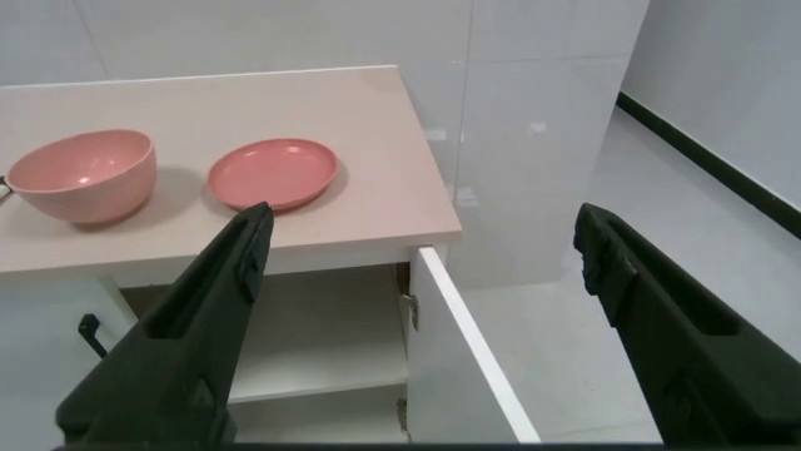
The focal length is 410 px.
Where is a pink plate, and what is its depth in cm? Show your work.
Location: (279, 171)
Edges: (209, 174), (334, 174)
Size in the image = 334 − 209 = 125 px
Real size ≈ 16.2 cm
Depth = focal length × real size / size in the image = 410 × 16.2 / 125 = 53.1 cm
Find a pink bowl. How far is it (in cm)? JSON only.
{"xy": [88, 158], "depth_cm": 50.9}
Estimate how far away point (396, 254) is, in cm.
46.6
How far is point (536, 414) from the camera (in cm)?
101.5
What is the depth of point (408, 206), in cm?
48.2
